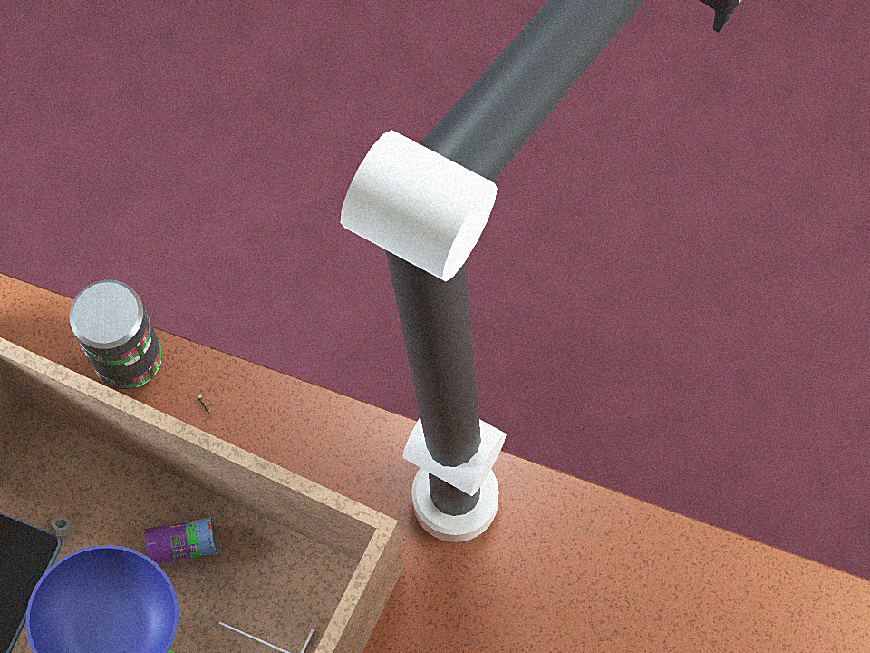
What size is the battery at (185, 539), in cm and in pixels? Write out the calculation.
Physical size ≈ 6.2 cm
Edges: (146, 546), (215, 535)
Size in the image = √((215 - 146)² + (546 - 535)²) = 70 px
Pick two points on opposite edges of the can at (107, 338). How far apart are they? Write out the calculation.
Physical size ≈ 6.3 cm
Edges: (84, 350), (149, 318)
Size in the image = √((149 - 84)² + (350 - 318)²) = 72 px
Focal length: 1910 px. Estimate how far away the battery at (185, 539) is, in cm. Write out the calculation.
Distance = focal length × physical size / size in the image = 1910 × 6.2 / 70 = 169.2 cm
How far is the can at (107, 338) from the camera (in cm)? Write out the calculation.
Distance = focal length × physical size / size in the image = 1910 × 6.3 / 72 = 167.1 cm
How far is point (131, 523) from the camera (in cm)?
175.1
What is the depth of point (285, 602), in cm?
172.4
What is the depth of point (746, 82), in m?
2.690
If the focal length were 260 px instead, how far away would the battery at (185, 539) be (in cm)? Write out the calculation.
Distance = focal length × physical size / size in the image = 260 × 6.2 / 70 = 23.0 cm
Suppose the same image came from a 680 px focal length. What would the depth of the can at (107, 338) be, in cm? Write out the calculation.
Distance = focal length × physical size / size in the image = 680 × 6.3 / 72 = 59.5 cm
